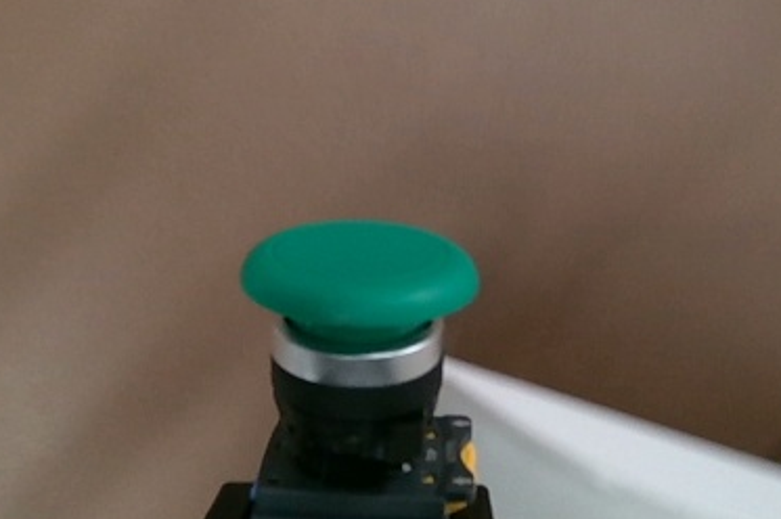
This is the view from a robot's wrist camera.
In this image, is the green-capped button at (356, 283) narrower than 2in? Yes.
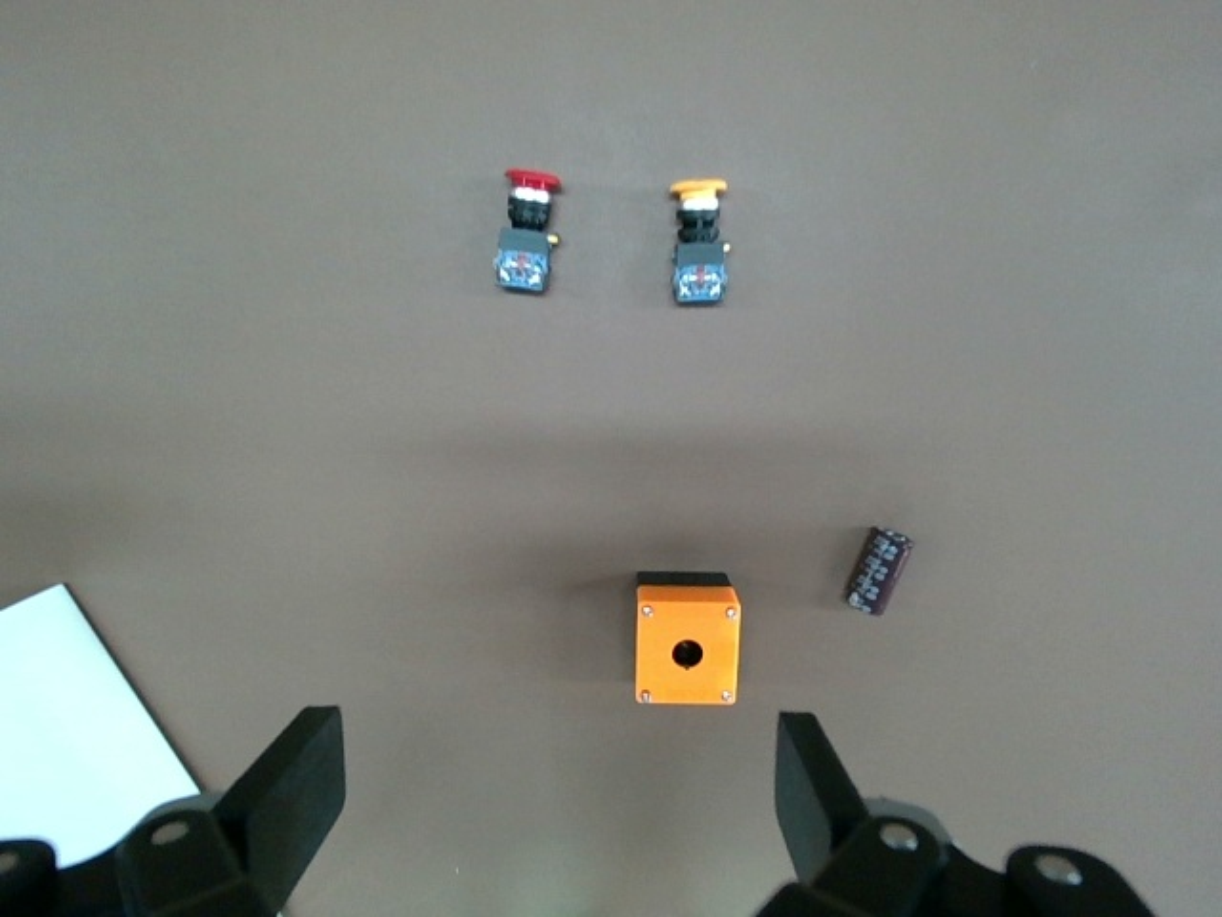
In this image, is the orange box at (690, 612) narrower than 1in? No.
